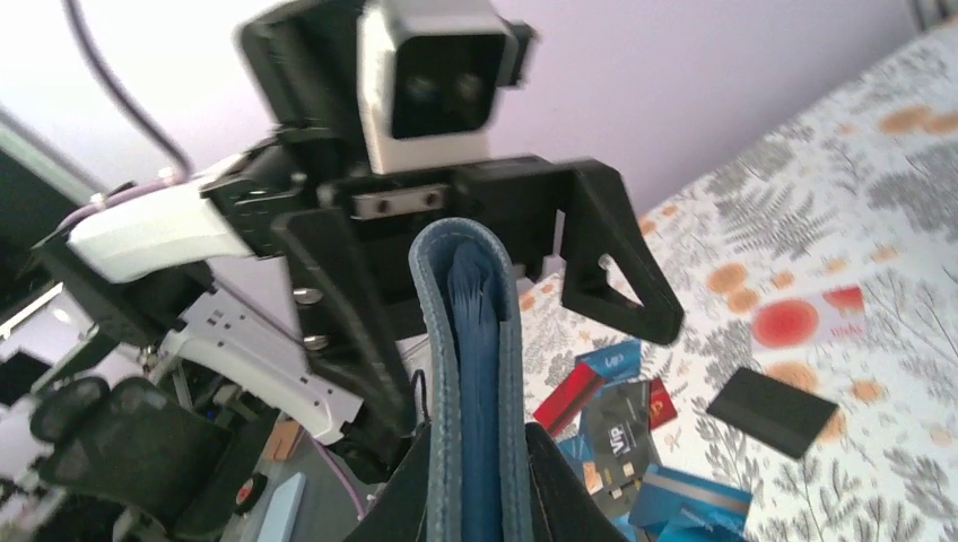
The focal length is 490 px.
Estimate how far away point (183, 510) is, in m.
2.006
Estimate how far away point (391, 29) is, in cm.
14.6
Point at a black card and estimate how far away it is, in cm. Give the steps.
Pixel: (780, 414)
Edges: (726, 385), (818, 433)
Apparent size = √((818 − 726)² + (433 − 385)²) = 104 px
Actual size ≈ 7.8 cm
Depth = focal length × actual size / apparent size = 490 × 7.8 / 104 = 36.8 cm
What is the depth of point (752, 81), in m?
0.628
